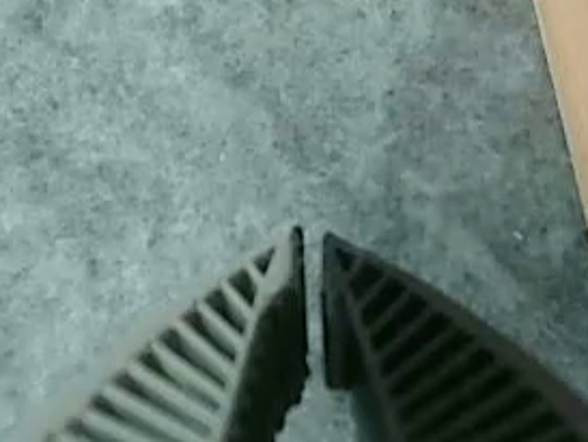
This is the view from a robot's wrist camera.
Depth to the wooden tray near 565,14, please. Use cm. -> 13.4cm.
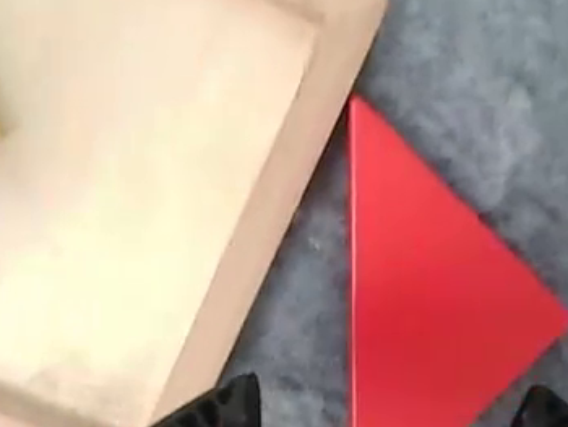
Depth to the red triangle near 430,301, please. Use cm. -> 15.5cm.
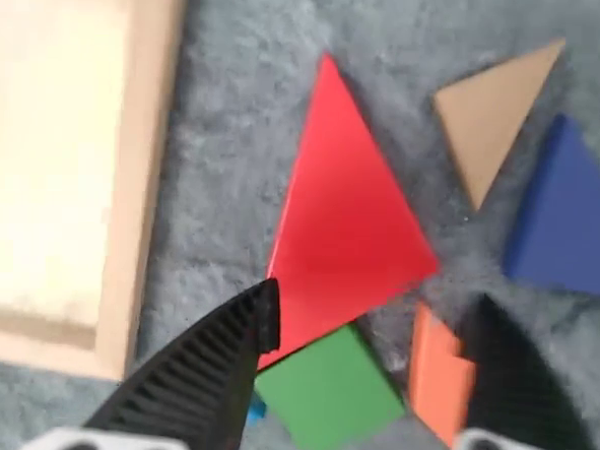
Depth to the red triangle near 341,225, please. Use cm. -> 12.9cm.
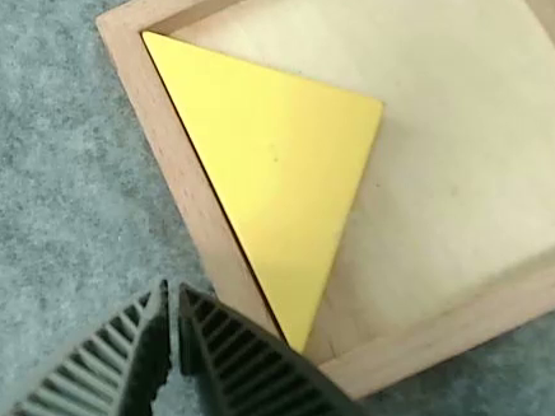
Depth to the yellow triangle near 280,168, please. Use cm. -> 14.2cm.
